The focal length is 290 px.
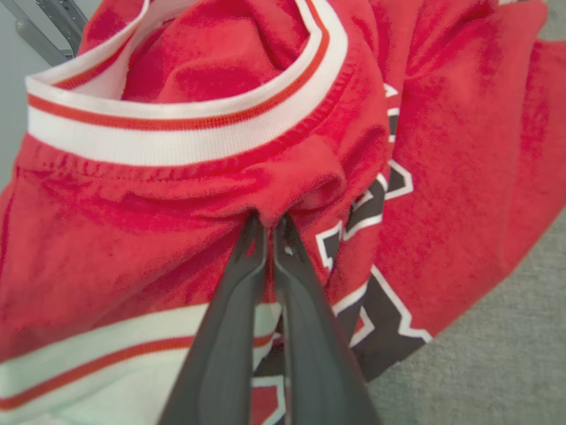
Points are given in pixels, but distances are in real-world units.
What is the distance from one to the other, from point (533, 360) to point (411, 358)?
1.62 inches

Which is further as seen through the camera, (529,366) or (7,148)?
(7,148)

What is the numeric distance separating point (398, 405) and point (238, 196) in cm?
9.6

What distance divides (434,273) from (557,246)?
0.178 ft

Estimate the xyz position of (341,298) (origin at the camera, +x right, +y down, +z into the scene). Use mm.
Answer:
(21, 31, 107)

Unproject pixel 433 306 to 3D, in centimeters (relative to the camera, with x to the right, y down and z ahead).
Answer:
(5.4, 3.4, 10.7)

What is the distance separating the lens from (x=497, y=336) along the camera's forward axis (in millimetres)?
110

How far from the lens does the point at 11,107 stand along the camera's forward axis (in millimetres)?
555

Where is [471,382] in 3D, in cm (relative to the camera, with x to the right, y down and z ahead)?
(6.7, 6.1, 10.7)

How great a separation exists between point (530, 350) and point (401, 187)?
74 mm

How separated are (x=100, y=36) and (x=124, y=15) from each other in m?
0.016

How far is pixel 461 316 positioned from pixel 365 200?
57mm

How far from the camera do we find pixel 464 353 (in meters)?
0.110

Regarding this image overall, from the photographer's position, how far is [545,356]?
0.105 metres

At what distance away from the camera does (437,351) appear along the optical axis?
112 mm

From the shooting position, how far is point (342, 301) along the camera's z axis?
107 mm

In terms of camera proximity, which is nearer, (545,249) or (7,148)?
(545,249)

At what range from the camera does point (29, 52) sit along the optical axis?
56.7 cm

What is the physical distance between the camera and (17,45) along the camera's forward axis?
54.1cm

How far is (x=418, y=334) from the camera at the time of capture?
0.106 meters

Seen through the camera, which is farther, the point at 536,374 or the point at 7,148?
the point at 7,148
